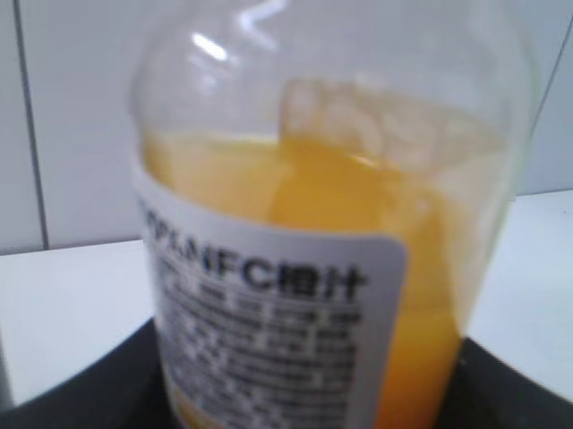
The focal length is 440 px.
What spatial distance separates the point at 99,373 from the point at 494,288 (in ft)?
0.916

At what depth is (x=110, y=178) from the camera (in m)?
0.297

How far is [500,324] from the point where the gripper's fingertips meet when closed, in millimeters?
192

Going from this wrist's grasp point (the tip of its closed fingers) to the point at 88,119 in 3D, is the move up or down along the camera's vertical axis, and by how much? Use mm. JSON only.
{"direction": "up", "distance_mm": 84}

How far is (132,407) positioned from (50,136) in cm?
25.0

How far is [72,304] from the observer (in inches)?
8.91

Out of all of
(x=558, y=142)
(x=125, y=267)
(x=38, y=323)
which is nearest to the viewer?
(x=38, y=323)

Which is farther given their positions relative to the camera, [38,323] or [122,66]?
[122,66]

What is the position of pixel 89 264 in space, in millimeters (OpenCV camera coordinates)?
(-116, 36, 256)

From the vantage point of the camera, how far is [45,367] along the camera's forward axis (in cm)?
19.1

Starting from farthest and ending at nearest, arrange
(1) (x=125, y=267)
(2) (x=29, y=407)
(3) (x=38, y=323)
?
1. (1) (x=125, y=267)
2. (3) (x=38, y=323)
3. (2) (x=29, y=407)

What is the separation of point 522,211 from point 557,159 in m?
0.079

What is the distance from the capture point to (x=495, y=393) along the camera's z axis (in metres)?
0.070

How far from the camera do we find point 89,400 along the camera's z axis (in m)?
0.068

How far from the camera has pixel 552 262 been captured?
1.111ft

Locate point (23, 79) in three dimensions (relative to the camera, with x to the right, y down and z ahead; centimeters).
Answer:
(-15.4, -7.1, 25.7)

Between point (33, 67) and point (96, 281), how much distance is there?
13.0 cm

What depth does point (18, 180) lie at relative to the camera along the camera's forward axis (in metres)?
0.281

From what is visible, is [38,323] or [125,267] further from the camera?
[125,267]

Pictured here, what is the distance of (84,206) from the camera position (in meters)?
0.298

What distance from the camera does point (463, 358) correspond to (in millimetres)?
82

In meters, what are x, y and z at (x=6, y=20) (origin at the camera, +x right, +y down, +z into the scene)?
(-0.154, -0.100, 0.241)

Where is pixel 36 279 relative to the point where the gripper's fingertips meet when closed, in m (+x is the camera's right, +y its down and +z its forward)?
(-0.138, 0.009, 0.118)

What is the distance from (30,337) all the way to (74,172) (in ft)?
0.393

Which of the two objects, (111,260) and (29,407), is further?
(111,260)

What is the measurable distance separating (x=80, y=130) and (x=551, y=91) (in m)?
0.392

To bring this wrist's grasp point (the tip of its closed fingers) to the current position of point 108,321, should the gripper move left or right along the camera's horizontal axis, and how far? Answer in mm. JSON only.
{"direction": "left", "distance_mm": 92}
